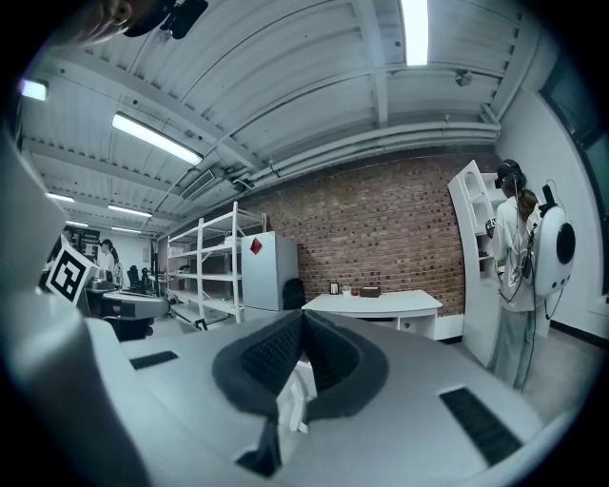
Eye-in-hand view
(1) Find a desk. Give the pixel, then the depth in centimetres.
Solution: (376, 302), 117 cm
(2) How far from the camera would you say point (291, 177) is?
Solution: approximately 220 cm
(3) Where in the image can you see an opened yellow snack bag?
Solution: no opened yellow snack bag in view
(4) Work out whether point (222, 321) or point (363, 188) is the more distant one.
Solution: point (222, 321)
